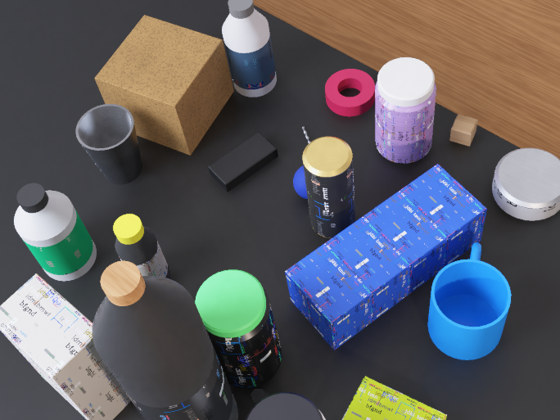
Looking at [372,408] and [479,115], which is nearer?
[372,408]

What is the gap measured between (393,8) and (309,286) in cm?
134.8

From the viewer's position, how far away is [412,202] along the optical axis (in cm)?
92.6

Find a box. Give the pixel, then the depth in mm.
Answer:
(386, 255), 894 mm

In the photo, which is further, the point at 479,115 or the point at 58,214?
the point at 479,115

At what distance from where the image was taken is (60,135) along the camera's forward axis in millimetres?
1119

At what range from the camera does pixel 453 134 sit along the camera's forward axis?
1037 mm

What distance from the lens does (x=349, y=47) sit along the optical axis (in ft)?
6.63

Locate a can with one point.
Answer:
(329,185)

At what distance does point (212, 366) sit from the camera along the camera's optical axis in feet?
2.48

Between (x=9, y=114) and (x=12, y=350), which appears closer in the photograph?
(x=12, y=350)

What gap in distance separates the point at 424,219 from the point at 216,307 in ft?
0.84

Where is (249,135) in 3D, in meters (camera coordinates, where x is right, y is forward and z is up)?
(-0.039, 1.088, 0.095)

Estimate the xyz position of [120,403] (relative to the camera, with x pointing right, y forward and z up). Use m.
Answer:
(-0.167, 0.893, -0.203)

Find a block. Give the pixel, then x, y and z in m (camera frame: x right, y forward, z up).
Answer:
(463, 129), at (0.223, 1.027, 0.097)

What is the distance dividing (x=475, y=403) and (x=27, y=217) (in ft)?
1.68

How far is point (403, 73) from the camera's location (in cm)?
95.6

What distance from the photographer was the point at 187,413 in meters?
0.76

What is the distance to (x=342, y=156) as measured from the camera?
2.919 ft

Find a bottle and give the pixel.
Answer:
[54, 232]

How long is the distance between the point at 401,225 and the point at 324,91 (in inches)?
10.88
